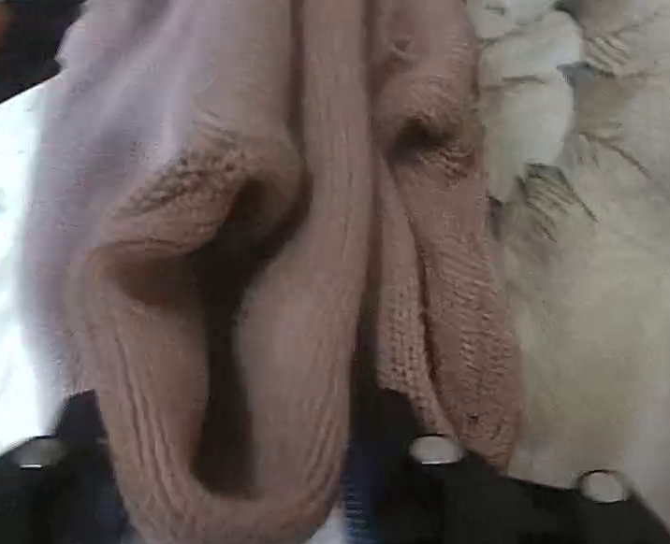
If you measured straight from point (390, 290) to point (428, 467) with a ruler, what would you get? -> Roughly 3.9 centimetres
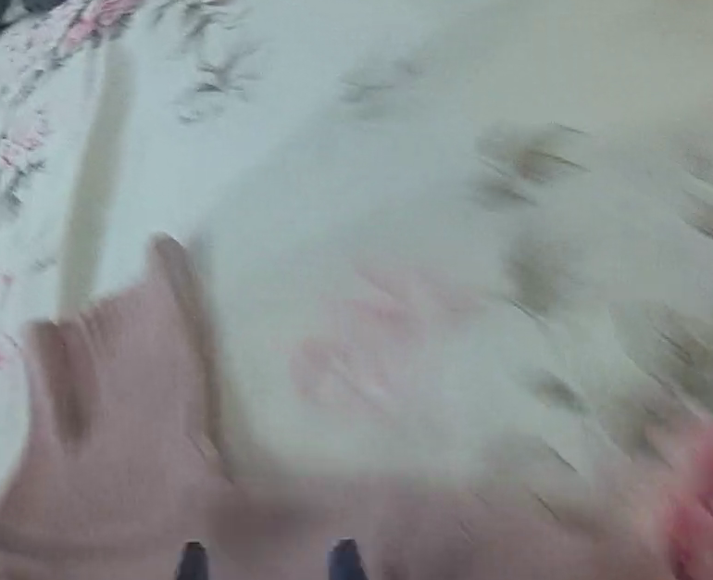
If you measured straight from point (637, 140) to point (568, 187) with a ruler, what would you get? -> Roughly 3.7 centimetres
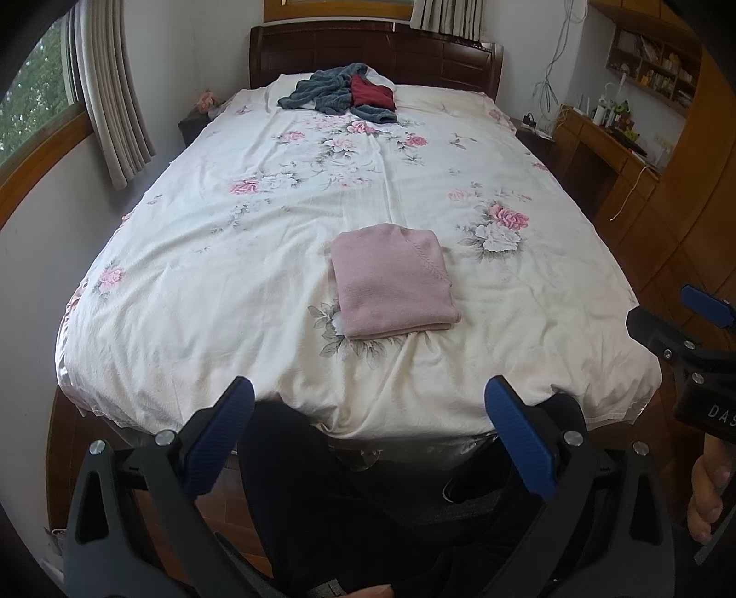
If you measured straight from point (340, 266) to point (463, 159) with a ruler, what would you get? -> Roughly 76.4 centimetres
